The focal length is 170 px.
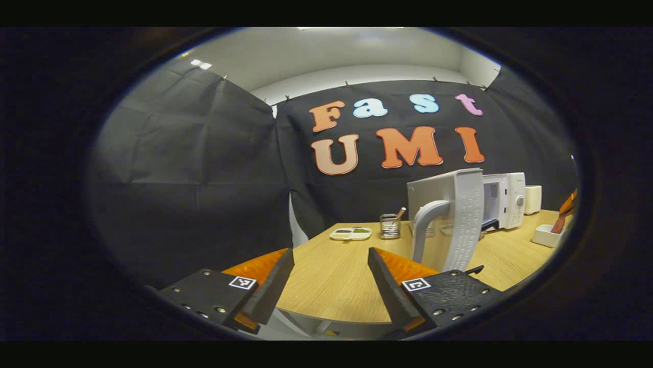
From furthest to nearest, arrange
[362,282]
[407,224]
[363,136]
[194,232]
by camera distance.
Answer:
1. [363,136]
2. [407,224]
3. [194,232]
4. [362,282]

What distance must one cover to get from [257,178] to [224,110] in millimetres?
582

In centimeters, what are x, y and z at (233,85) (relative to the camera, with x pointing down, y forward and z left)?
(-84.1, 86.4, 69.8)

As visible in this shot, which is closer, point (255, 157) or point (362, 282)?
point (362, 282)

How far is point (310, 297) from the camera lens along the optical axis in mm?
267

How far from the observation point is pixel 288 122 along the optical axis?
129.0 centimetres

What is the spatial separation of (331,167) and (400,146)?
48.7 cm

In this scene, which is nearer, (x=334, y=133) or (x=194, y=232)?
(x=194, y=232)

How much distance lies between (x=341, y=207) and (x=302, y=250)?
22.36 inches

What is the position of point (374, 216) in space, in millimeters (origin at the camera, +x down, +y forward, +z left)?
(238, 1007, -310)

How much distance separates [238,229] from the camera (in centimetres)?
82.1

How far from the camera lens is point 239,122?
3.063 ft

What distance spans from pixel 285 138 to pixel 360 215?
2.954ft

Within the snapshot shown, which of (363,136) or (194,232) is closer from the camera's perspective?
(194,232)

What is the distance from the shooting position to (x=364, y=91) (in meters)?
1.039

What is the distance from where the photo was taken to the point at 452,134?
2.508ft

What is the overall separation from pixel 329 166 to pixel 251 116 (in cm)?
74.4

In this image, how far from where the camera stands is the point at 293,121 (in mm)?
1272

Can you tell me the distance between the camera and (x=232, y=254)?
0.737 meters

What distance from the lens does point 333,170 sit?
111.0cm

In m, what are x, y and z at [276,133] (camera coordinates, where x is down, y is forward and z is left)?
(-0.506, 1.318, 0.434)

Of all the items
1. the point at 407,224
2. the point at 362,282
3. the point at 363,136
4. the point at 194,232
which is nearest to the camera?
the point at 362,282

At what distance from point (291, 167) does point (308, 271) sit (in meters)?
1.001
